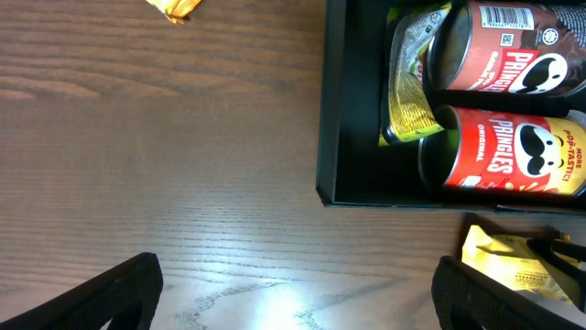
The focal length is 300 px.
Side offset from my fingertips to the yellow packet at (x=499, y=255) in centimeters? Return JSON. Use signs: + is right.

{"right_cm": 17.6}

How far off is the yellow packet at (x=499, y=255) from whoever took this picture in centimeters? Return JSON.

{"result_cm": 25.3}

